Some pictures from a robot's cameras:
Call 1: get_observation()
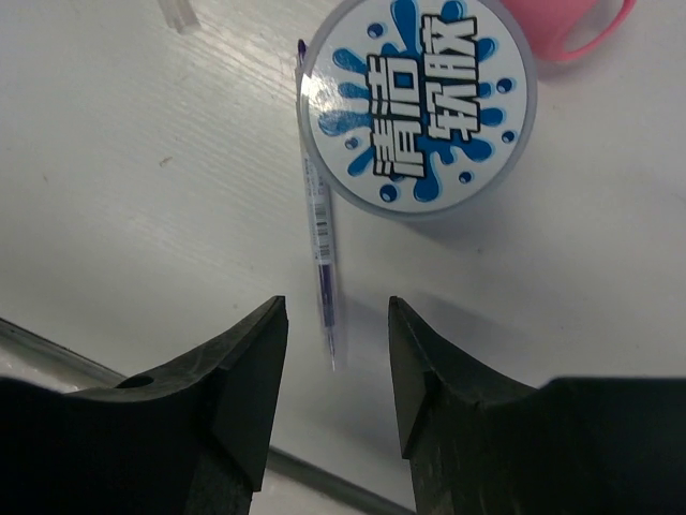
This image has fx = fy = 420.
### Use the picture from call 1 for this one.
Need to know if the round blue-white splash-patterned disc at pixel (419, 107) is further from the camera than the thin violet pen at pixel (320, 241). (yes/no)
No

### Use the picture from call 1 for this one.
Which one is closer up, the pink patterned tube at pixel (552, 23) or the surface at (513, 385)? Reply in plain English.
The surface at (513, 385), I think.

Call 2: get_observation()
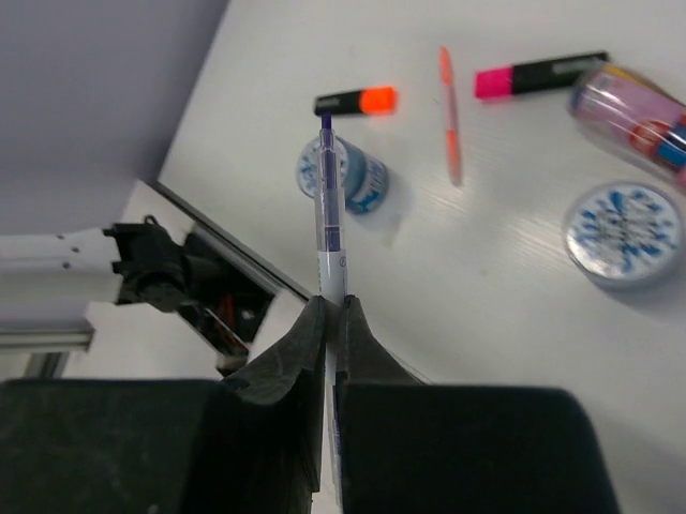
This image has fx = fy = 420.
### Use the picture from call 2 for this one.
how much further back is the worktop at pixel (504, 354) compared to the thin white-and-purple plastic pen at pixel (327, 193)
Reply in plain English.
The worktop at pixel (504, 354) is 21.2cm farther back.

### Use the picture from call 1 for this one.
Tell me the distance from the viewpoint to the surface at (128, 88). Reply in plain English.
About 18.2cm from the camera.

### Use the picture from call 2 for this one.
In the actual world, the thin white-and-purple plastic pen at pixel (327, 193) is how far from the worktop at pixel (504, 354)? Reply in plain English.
27.1cm

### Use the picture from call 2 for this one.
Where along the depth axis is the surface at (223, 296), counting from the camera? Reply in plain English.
The surface at (223, 296) sits about 53.7cm away.

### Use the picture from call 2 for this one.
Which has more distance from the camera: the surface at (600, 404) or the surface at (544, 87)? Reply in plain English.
The farther one is the surface at (544, 87).

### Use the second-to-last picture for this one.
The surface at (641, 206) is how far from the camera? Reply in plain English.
It's about 18.0cm away.

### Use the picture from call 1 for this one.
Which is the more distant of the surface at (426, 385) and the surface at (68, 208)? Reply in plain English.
The surface at (68, 208).

